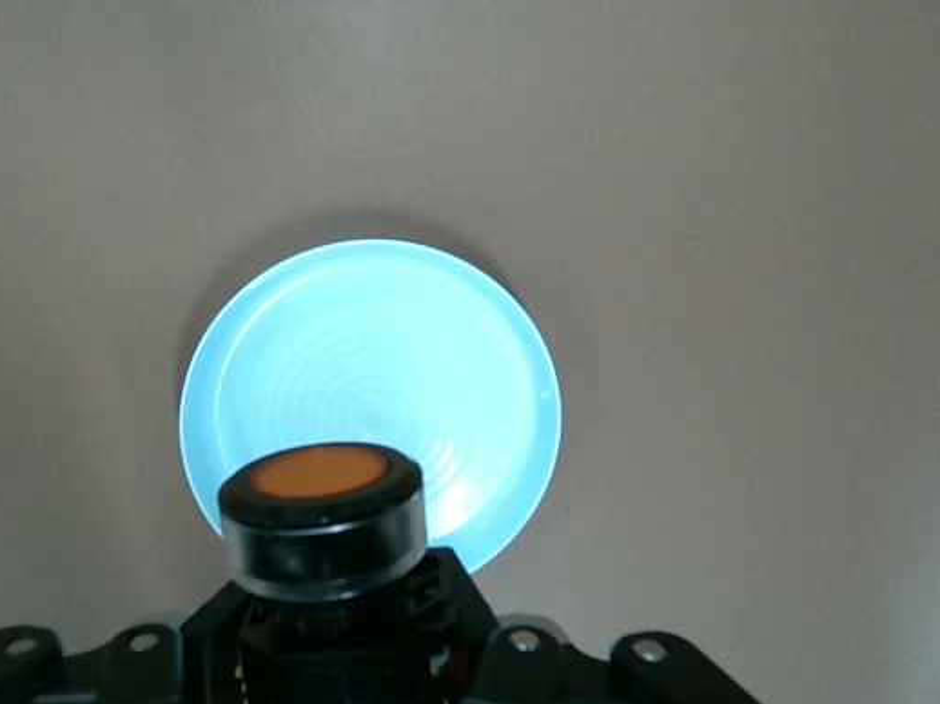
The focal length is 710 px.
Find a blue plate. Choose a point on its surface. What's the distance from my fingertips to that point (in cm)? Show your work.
Where the fingertips would meet: at (357, 605), depth ~ 16.4 cm
Blue plate: at (381, 342), depth ~ 34.9 cm
Forward = object depth - fingertip depth = 34.9 - 16.4 = 18.5 cm
Right of the fingertips ~ 0.1 cm
Down from the fingertips ~ -6.1 cm
Straight-line distance = sqrt(forward**2 + right**2 + down**2) = sqrt(18.5**2 + 0.1**2 + (-6.1)**2) = 19.5 cm
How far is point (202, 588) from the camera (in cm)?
37.5
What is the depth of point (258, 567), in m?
0.11
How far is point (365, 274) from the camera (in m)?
0.34
